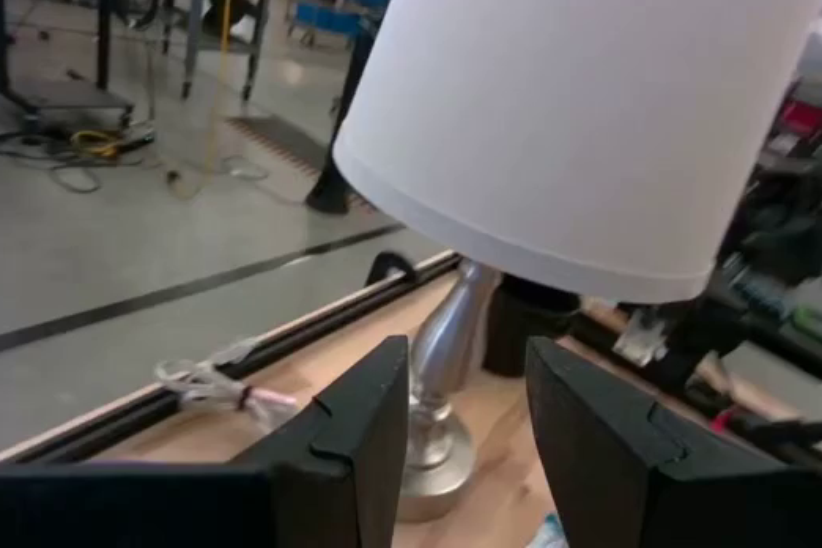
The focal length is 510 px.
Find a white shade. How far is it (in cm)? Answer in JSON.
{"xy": [577, 125], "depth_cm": 22.4}
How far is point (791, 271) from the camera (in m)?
0.468
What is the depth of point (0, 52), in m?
2.642
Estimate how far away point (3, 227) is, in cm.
196.0
